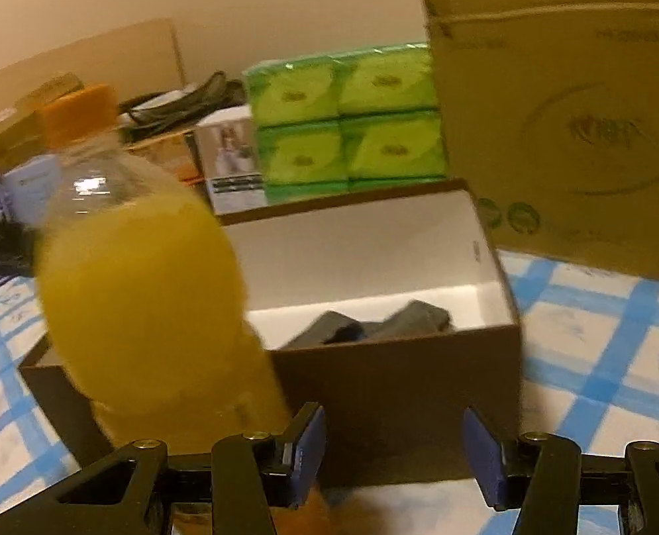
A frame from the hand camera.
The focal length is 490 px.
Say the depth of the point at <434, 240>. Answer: 47.2 cm
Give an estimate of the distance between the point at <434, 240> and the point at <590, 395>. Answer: 21.2 cm
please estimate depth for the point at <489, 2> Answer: 42.1 cm
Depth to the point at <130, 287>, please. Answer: 16.2 cm
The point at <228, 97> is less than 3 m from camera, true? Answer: yes
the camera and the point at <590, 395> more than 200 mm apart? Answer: yes
